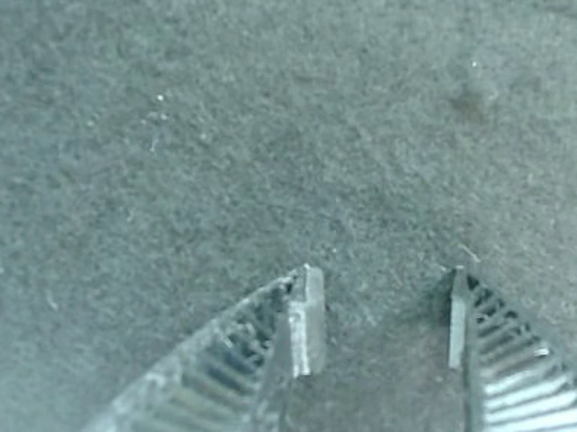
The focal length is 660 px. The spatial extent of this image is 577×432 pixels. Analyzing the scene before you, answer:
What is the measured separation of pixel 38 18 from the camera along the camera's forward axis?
5.74 inches

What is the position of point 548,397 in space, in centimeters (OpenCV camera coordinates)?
(3.6, 2.5, 9.2)

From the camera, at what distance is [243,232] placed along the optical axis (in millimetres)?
144

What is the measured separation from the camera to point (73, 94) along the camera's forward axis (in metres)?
0.145

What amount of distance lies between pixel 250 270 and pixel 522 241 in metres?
0.059

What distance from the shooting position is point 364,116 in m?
0.143

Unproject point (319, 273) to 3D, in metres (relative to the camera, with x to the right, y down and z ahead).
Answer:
(0.006, 0.012, 0.140)

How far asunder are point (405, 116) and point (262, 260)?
0.145 ft

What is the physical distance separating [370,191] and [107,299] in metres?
0.061

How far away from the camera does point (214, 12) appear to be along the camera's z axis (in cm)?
14.3

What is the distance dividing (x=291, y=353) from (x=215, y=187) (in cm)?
4.3

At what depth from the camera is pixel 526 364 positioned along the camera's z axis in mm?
99

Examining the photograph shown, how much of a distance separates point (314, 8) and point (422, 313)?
2.75 inches

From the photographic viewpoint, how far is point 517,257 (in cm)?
14.0

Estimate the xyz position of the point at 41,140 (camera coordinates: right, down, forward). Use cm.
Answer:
(-5.2, -1.6, 14.7)

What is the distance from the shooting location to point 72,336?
5.87 inches

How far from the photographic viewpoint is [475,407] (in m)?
0.093

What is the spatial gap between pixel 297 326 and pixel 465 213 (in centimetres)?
4.7
